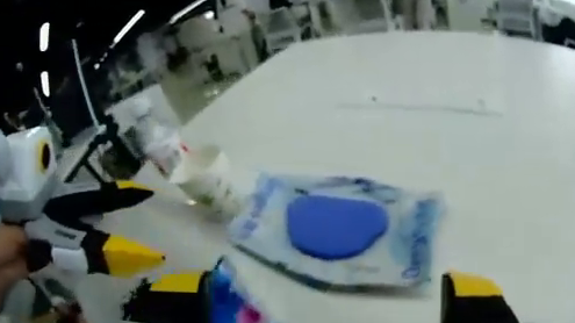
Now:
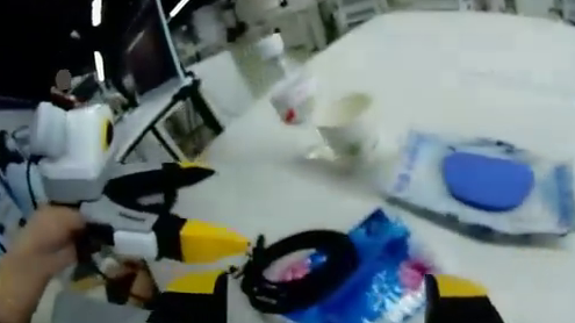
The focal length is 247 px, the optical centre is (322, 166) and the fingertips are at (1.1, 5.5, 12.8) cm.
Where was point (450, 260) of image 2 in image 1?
[280, 309]
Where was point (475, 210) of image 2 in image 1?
[312, 259]
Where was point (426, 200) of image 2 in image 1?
[265, 248]
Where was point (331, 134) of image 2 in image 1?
[186, 186]
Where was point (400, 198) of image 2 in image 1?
[244, 246]
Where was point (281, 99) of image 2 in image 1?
[152, 153]
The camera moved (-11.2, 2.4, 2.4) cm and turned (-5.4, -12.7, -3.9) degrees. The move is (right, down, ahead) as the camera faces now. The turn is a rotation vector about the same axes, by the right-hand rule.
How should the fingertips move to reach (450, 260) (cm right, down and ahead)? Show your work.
In image 1: (280, 309)
Lens distortion: too large to triangulate
Depth ≈ 18.5 cm
Right of the camera ≈ 11.2 cm
Down from the camera ≈ 8.3 cm
From the fingertips = (right, down, depth) − fingertips = (11.2, 8.3, 18.5) − (1.1, 5.5, 12.8) = (10.1, 2.8, 5.7) cm
Between the fingers? no
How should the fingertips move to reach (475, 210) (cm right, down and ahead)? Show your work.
In image 1: (312, 259)
Lens distortion: too large to triangulate
Depth ≈ 19.8 cm
Right of the camera ≈ 14.4 cm
Down from the camera ≈ 4.2 cm
From the fingertips = (right, down, depth) − fingertips = (14.4, 4.2, 19.8) − (1.1, 5.5, 12.8) = (13.3, -1.3, 7.0) cm
Between the fingers? no
